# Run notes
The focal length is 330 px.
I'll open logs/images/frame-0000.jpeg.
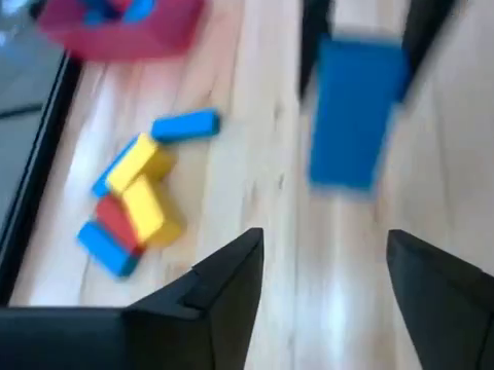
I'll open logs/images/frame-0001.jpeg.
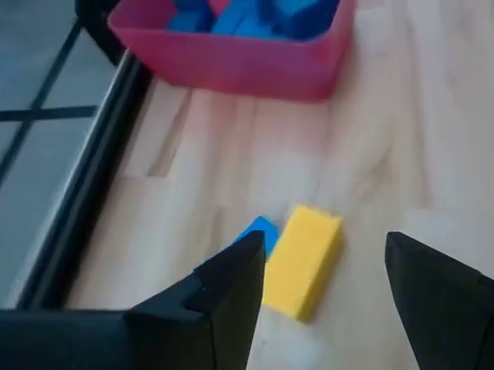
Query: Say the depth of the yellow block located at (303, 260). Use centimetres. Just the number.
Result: 18.9
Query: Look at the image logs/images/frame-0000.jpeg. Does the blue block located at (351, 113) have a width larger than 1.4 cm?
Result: yep
